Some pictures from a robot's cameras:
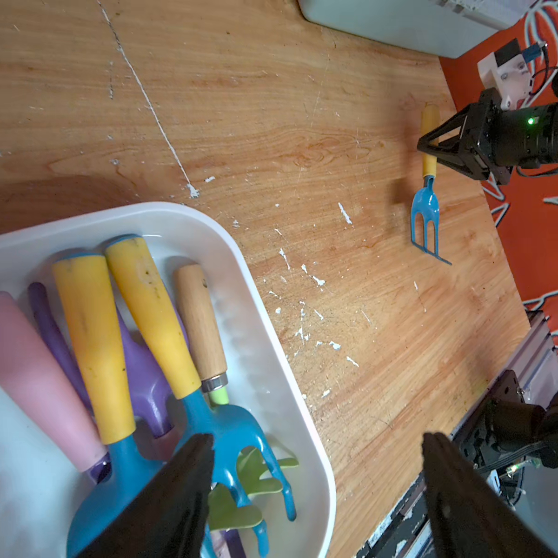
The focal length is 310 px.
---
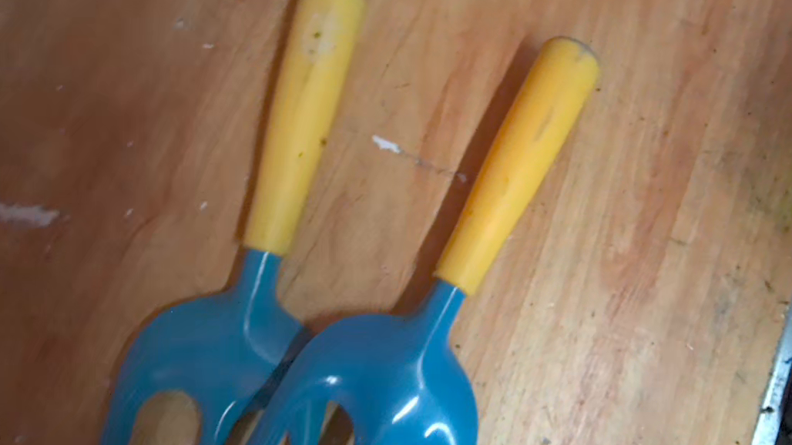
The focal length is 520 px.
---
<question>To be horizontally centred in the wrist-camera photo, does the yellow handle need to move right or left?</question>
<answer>Left.</answer>
